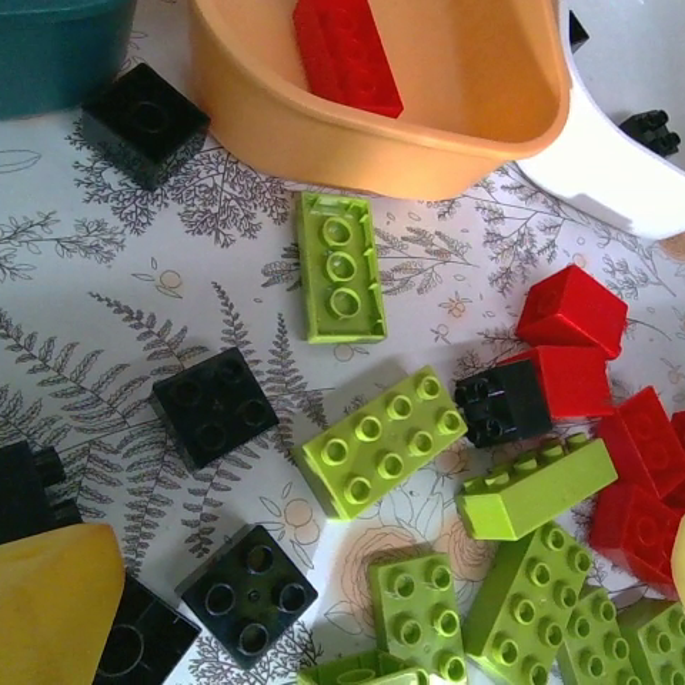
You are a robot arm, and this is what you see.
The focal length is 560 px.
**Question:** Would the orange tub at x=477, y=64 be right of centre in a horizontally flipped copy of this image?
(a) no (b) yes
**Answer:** (a) no

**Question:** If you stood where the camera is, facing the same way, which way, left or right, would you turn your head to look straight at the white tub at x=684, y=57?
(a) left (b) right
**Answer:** (b) right

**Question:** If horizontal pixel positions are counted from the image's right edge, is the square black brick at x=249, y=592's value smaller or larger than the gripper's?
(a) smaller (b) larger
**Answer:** (b) larger

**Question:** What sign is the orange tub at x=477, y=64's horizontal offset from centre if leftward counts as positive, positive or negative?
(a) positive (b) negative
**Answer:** (b) negative

